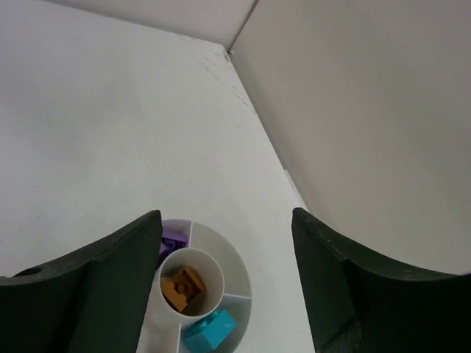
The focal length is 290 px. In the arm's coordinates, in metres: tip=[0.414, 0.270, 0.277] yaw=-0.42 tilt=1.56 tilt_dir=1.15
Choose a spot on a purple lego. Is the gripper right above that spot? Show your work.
Purple lego: at (173, 241)
Going straight down, the gripper lands at: (123, 322)
Gap right in the picture ≈ 0.020 m
Gap up in the picture ≈ 0.066 m
Picture right, in the arm's axes = (cos(yaw), sin(yaw)) = (cos(-0.42), sin(-0.42)) = (0.913, -0.408)
Picture up, in the arm's axes = (-sin(yaw), cos(yaw)) = (0.408, 0.913)
Move = gap right · picture right + gap up · picture up = 0.020 · (0.913, -0.408) + 0.066 · (0.408, 0.913) = (0.045, 0.052) m
New position = tip + move = (0.414, 0.270) + (0.045, 0.052) = (0.459, 0.322) m
Length of the move = √(0.045² + 0.052²) = 0.069 m
Lined up (within 0.02 m)? 0.069 ≥ 0.02, so no
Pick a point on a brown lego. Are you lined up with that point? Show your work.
Brown lego: at (182, 287)
Going straight down, the gripper lands at: (123, 322)
Gap right in the picture ≈ 0.040 m
Gap up in the picture ≈ 0.025 m
Picture right, in the arm's axes = (cos(yaw), sin(yaw)) = (cos(-0.42), sin(-0.42)) = (0.913, -0.408)
Picture up, in the arm's axes = (-sin(yaw), cos(yaw)) = (0.408, 0.913)
Move = gap right · picture right + gap up · picture up = 0.040 · (0.913, -0.408) + 0.025 · (0.408, 0.913) = (0.047, 0.007) m
New position = tip + move = (0.414, 0.270) + (0.047, 0.007) = (0.461, 0.277) m
Length of the move = √(0.047² + 0.007²) = 0.048 m
Lined up (within 0.02 m)? 0.048 ≥ 0.02, so no
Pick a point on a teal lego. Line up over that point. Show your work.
Teal lego: at (209, 329)
Going straight down, the gripper lands at: (123, 322)
Gap right in the picture ≈ 0.064 m
Gap up in the picture ≈ -0.018 m
Picture right, in the arm's axes = (cos(yaw), sin(yaw)) = (cos(-0.42), sin(-0.42)) = (0.913, -0.408)
Picture up, in the arm's axes = (-sin(yaw), cos(yaw)) = (0.408, 0.913)
Move = gap right · picture right + gap up · picture up = 0.064 · (0.913, -0.408) + (-0.018) · (0.408, 0.913) = (0.051, -0.043) m
New position = tip + move = (0.414, 0.270) + (0.051, -0.043) = (0.465, 0.227) m
Length of the move = √(0.051² + (-0.043)²) = 0.067 m
Lined up to begin with (within 0.02 m)? 0.067 ≥ 0.02, so no
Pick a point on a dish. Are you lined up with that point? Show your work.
Dish: at (221, 246)
Going straight down, the gripper lands at: (123, 322)
Gap right in the picture ≈ 0.074 m
Gap up in the picture ≈ 0.070 m
Picture right, in the arm's axes = (cos(yaw), sin(yaw)) = (cos(-0.42), sin(-0.42)) = (0.913, -0.408)
Picture up, in the arm's axes = (-sin(yaw), cos(yaw)) = (0.408, 0.913)
Move = gap right · picture right + gap up · picture up = 0.074 · (0.913, -0.408) + 0.070 · (0.408, 0.913) = (0.096, 0.034) m
New position = tip + move = (0.414, 0.270) + (0.096, 0.034) = (0.510, 0.304) m
Length of the move = √(0.096² + 0.034²) = 0.102 m
Lined up (within 0.02 m)? 0.102 ≥ 0.02, so no
